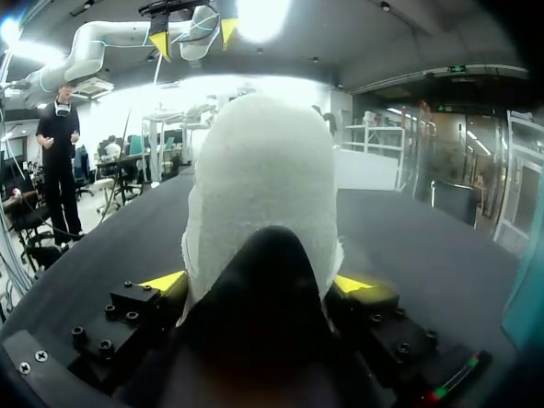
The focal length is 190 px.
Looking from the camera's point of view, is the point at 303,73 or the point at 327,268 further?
the point at 303,73

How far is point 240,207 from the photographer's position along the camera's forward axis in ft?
0.242

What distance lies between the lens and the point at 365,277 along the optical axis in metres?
0.147

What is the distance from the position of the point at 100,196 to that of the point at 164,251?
415.9 cm

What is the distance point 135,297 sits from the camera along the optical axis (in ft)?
0.189

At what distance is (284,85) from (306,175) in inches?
194.95

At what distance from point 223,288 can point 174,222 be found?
19.7 cm

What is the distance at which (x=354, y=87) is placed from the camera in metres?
4.080

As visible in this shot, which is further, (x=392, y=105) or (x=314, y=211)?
(x=392, y=105)

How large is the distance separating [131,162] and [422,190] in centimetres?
452.1

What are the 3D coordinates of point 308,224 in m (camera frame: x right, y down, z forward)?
(0.015, 0.008, 0.078)

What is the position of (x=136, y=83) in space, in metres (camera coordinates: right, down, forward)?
(-3.037, -2.822, 3.010)

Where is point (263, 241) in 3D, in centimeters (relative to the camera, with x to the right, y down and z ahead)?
(-0.3, 1.4, 7.0)

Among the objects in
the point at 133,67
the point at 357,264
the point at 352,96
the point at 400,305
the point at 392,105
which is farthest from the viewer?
the point at 352,96

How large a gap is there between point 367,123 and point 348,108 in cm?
135.4

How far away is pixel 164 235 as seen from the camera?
0.648 feet

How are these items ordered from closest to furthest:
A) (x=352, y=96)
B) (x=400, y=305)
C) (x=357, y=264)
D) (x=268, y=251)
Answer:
(x=268, y=251)
(x=400, y=305)
(x=357, y=264)
(x=352, y=96)

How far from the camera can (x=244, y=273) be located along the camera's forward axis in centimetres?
7.0

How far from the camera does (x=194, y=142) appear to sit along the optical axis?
147.34 inches

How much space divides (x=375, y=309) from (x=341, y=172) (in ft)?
1.446

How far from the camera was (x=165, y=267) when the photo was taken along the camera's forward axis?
0.143m

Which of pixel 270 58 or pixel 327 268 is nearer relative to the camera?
pixel 327 268

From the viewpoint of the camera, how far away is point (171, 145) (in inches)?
136.14
